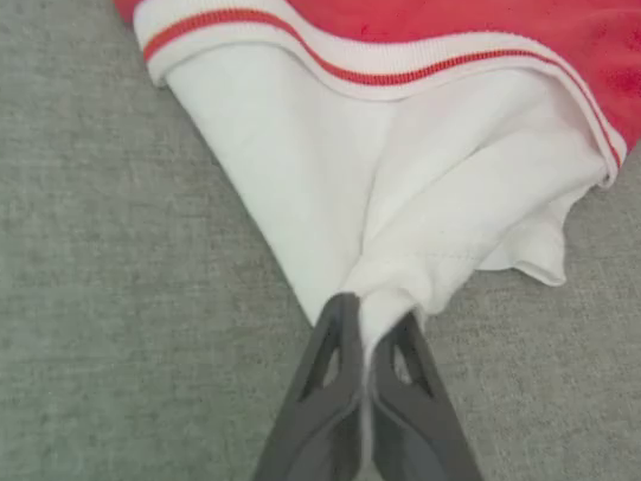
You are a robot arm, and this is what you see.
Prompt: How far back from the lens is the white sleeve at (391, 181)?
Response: 13.6 centimeters from the camera.

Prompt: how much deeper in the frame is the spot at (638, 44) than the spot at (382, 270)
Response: Something like 10.3 centimeters.

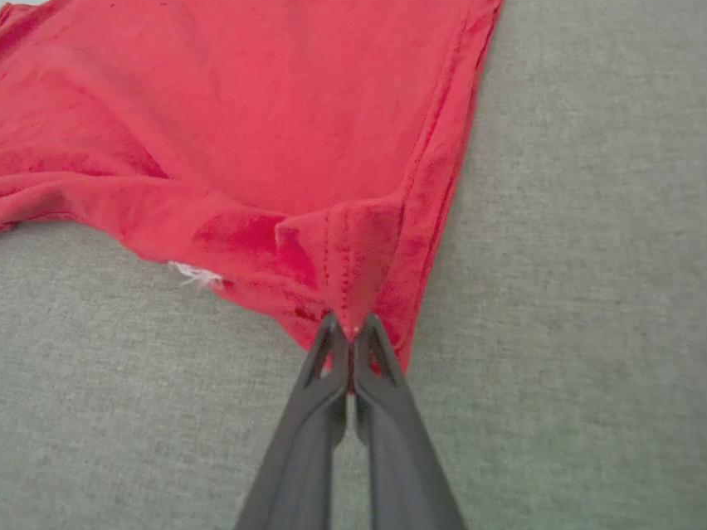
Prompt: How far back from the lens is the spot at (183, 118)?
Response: 18.9 centimeters from the camera.

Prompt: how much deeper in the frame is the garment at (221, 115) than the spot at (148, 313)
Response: Something like 3.2 centimeters.

